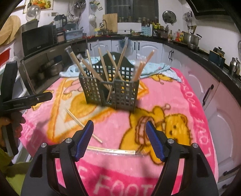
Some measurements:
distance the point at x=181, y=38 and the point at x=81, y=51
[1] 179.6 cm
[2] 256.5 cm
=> [1] 179.6 cm
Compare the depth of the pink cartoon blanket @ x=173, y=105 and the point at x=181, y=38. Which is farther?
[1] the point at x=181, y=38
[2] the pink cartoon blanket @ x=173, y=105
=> [1] the point at x=181, y=38
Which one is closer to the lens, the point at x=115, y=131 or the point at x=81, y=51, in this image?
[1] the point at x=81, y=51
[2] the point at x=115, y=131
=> [2] the point at x=115, y=131
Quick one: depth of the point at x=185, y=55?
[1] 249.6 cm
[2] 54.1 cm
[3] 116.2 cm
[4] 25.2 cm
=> [2] 54.1 cm
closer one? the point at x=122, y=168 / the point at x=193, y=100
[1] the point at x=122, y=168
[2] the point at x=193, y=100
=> [1] the point at x=122, y=168
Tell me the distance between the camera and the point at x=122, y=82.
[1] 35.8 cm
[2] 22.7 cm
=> [2] 22.7 cm
